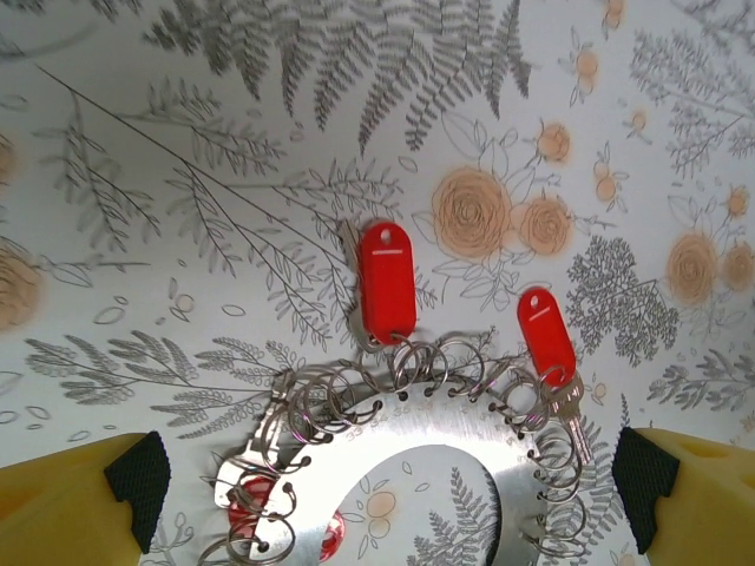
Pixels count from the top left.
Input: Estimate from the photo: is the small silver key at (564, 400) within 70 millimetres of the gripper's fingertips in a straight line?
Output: No.
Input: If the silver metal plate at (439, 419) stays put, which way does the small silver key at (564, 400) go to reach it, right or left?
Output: Left.
